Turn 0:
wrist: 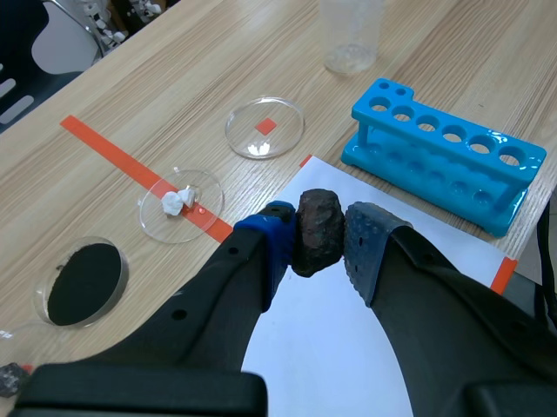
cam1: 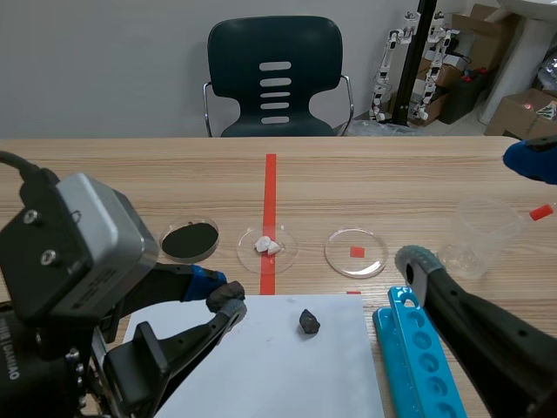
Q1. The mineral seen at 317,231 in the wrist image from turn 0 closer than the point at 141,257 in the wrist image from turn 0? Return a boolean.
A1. True

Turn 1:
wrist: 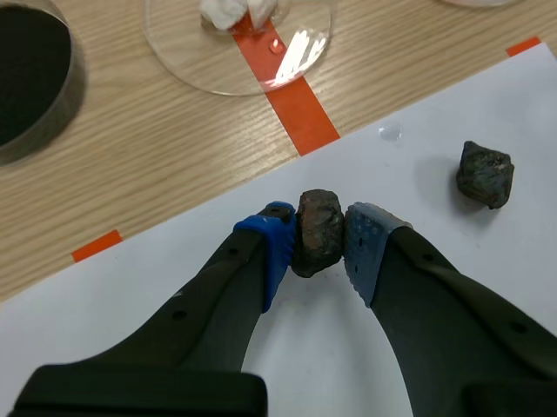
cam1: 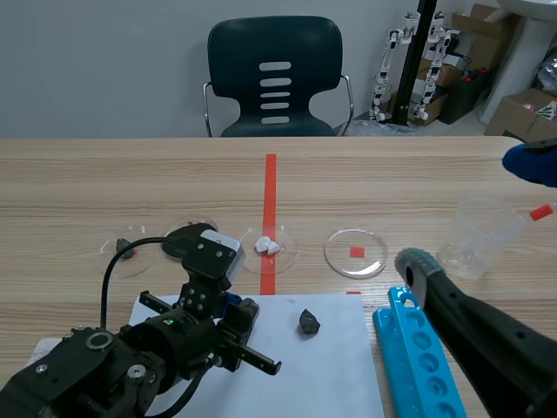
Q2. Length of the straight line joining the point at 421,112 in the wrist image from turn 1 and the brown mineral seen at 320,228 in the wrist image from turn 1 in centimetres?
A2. 8.1 centimetres.

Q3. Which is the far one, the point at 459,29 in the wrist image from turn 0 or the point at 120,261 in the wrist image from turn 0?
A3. The point at 459,29 in the wrist image from turn 0.

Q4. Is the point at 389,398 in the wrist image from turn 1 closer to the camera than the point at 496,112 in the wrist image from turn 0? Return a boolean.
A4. True

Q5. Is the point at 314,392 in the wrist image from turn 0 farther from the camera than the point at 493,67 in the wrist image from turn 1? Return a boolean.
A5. True

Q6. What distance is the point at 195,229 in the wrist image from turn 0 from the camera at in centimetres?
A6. 34.3 centimetres.

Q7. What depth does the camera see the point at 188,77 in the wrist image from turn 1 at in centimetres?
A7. 15.6 centimetres.

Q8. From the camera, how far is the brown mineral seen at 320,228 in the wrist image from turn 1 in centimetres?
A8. 11.9 centimetres.

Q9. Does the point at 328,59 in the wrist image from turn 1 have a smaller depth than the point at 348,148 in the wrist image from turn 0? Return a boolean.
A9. True

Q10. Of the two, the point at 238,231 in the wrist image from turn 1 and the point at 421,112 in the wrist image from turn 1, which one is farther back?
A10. The point at 421,112 in the wrist image from turn 1.

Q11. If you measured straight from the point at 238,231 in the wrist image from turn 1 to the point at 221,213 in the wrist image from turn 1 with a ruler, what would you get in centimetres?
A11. 4.1 centimetres.

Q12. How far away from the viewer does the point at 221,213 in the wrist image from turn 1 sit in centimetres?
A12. 14.2 centimetres.

